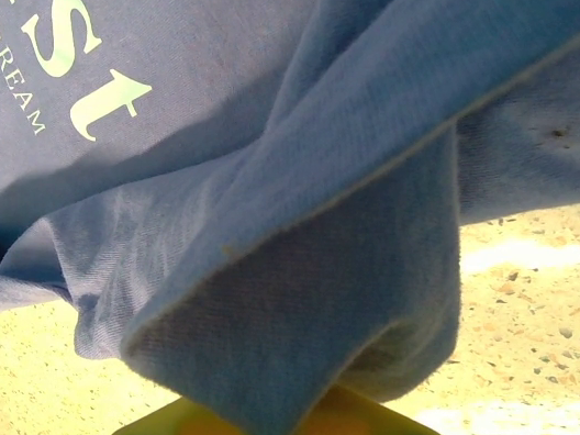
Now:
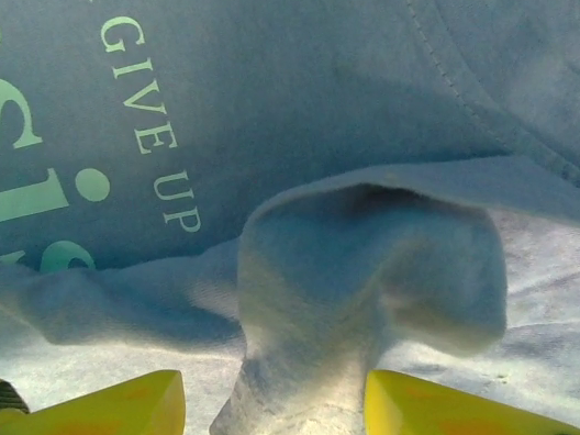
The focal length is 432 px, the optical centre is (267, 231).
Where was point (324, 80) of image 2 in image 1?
out of view
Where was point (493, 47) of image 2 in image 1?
out of view
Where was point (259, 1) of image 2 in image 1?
out of view
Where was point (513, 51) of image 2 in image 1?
out of view
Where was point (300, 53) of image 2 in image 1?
out of view
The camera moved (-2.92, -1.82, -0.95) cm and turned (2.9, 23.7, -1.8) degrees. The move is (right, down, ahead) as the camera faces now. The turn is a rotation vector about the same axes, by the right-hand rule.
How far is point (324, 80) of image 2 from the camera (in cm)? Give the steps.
In image 1: out of view, so can't triangulate
Estimated depth ≈ 11.1 cm
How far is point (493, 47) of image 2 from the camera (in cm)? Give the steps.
In image 1: out of view, so can't triangulate
Estimated depth ≈ 10.4 cm
